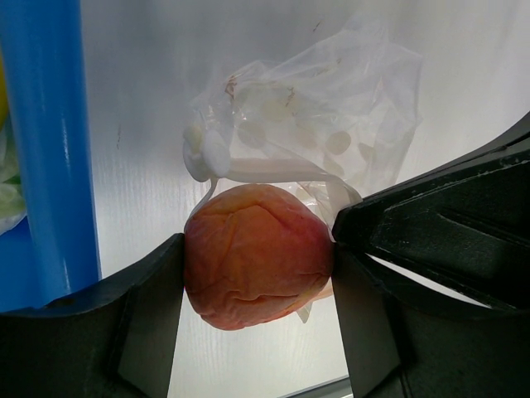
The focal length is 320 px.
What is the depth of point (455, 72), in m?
0.283
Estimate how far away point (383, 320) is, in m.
0.083
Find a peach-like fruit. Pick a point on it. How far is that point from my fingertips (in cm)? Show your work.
Where the fingertips would meet: pixel (262, 244), depth ≈ 14.9 cm
Peach-like fruit: pixel (257, 254), depth ≈ 11.6 cm
Ahead = object depth - fingertip depth = 11.6 - 14.9 = -3.3 cm
Right of the fingertips ≈ -0.1 cm
Down from the fingertips ≈ -0.1 cm
Total distance = sqrt(ahead^2 + right^2 + down^2) = sqrt((-3.3)^2 + (-0.1)^2 + (-0.1)^2) = 3.3 cm
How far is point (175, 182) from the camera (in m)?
0.229
